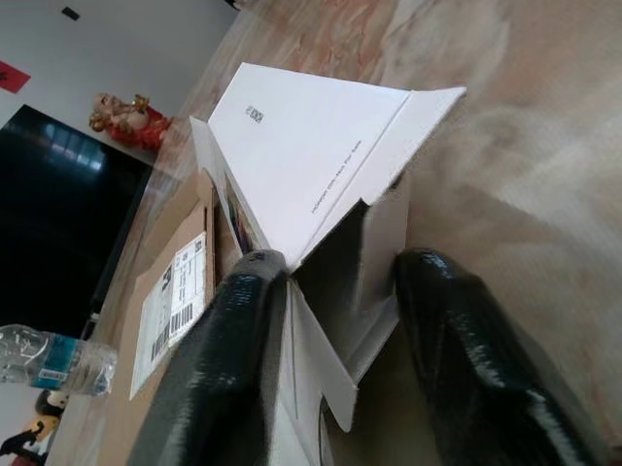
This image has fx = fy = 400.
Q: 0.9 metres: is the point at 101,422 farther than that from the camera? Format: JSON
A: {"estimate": false}
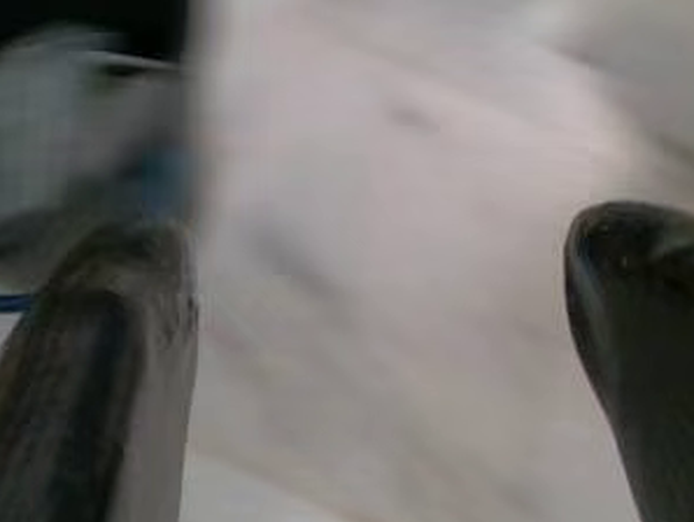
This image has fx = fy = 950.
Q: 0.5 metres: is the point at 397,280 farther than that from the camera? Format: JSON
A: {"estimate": true}
